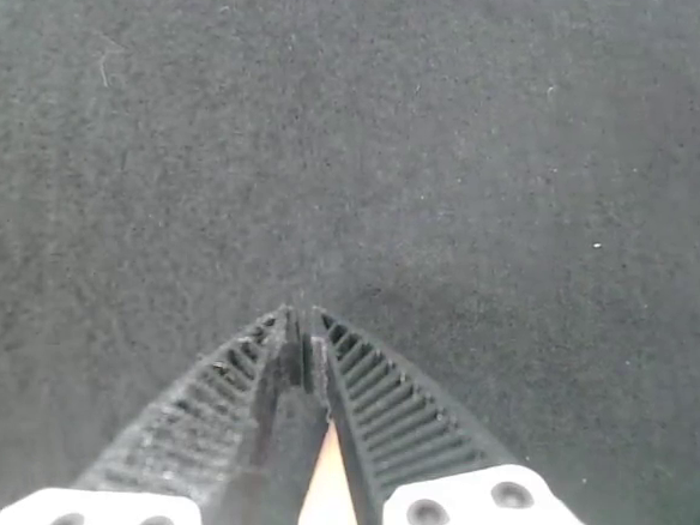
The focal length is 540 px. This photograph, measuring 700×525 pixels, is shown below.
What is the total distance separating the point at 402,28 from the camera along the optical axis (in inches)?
6.25

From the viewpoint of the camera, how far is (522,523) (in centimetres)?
7.3

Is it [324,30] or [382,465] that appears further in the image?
[324,30]

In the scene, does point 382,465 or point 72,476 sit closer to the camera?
point 382,465

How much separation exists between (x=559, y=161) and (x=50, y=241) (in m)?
0.14

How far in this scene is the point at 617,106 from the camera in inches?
6.23

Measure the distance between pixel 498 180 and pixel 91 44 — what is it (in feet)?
0.40

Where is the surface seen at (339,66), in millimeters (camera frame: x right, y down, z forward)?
(-3, -56, 156)

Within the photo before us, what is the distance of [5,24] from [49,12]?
0.01 meters

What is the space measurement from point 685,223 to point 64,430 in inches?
6.87

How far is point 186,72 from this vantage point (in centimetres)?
15.3

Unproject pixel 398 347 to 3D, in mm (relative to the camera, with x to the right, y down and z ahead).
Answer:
(13, 22, 144)

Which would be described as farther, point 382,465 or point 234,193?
point 234,193

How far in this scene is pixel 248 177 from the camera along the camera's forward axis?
0.490ft

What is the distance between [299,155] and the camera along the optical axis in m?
0.15

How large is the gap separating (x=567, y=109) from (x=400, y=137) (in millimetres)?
49

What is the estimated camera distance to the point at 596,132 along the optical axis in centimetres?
15.7

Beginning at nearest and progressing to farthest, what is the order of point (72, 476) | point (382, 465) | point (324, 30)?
point (382, 465)
point (72, 476)
point (324, 30)

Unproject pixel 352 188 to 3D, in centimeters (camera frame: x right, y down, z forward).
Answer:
(0.1, -2.0, 15.0)

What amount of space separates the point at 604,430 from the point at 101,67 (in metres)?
0.17

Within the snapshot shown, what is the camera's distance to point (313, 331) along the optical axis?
122 mm

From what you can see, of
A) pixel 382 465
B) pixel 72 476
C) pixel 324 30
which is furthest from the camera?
pixel 324 30

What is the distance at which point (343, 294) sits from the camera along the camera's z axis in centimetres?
14.6
